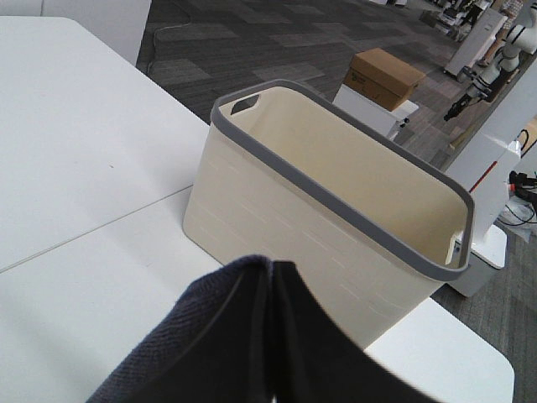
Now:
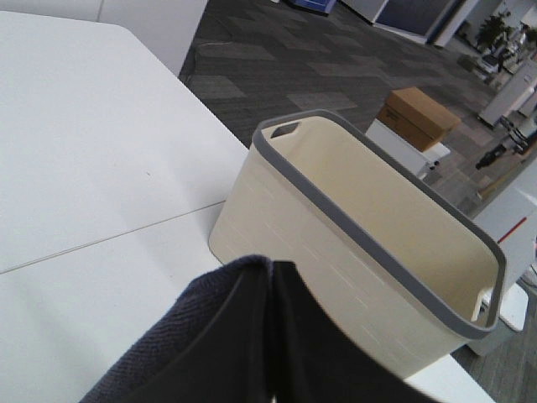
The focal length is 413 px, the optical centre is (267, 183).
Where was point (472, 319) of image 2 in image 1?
[446, 263]
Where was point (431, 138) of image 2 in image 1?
[398, 96]
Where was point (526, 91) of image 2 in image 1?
[488, 39]
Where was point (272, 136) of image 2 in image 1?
[231, 112]
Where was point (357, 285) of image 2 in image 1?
[331, 247]
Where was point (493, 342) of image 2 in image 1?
[478, 282]
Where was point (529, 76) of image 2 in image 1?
[489, 25]
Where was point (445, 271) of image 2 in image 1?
[418, 223]
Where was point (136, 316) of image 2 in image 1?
[117, 309]
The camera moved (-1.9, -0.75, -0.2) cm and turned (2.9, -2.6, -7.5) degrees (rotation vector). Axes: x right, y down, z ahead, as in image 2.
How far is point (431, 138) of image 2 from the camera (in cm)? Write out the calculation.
In image 1: (398, 96)
Lens distortion: small
With the camera's turn undone = (398, 96) rotated by (-2.9, 2.6, 7.5) degrees = (427, 135)
Shift in x = 427 - 431 = -4 px, too small to triangulate
Estimated depth ≈ 189.8 cm
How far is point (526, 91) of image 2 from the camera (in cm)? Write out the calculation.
In image 1: (488, 39)
Lens distortion: small
With the camera's turn undone = (488, 39) rotated by (-2.9, 2.6, 7.5) degrees = (525, 90)
Shift in x = 525 - 526 = -1 px, too small to triangulate
Estimated depth ≈ 539.7 cm
